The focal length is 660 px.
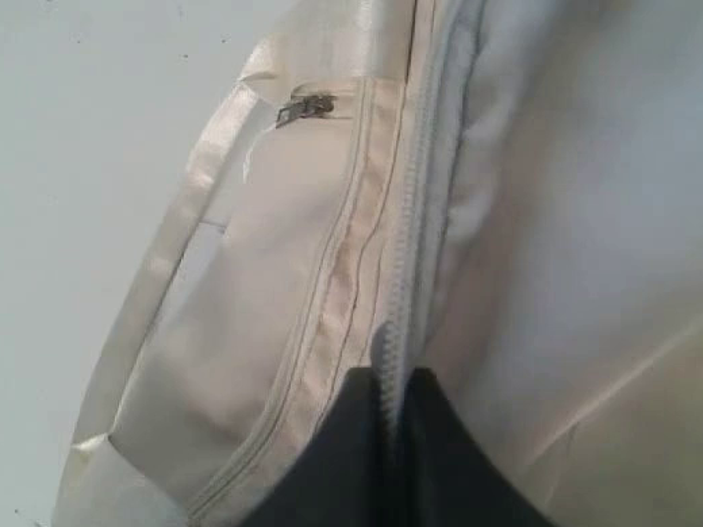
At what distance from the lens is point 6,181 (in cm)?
43.6

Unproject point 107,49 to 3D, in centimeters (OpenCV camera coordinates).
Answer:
(-16.2, -14.2, 44.8)

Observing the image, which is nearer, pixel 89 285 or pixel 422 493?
pixel 422 493

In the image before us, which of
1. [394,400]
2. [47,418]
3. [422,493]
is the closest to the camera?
[422,493]

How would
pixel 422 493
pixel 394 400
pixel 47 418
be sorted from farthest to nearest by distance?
pixel 47 418, pixel 394 400, pixel 422 493

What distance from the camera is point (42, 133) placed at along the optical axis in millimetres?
440

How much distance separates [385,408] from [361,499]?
26 mm

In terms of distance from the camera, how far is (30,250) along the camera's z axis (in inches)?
16.61

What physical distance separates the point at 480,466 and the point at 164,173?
0.371 metres

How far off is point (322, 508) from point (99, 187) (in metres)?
0.391

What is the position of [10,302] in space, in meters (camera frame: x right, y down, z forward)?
(-0.205, 0.023, 0.416)

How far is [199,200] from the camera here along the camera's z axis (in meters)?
0.405

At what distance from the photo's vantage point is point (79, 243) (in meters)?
0.419

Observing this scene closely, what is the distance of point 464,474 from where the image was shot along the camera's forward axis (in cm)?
8.2

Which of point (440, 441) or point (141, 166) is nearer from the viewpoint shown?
point (440, 441)

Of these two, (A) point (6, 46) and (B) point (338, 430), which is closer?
(B) point (338, 430)

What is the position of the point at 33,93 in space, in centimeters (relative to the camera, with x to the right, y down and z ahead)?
(-20.9, -11.2, 44.9)

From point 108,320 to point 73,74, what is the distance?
6.64 inches

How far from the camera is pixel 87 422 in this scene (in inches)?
15.34

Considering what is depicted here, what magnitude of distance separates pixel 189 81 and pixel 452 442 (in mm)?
389

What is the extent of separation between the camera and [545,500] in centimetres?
20.9

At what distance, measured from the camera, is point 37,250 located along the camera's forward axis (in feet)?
1.382

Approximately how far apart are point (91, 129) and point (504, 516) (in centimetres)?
42.2
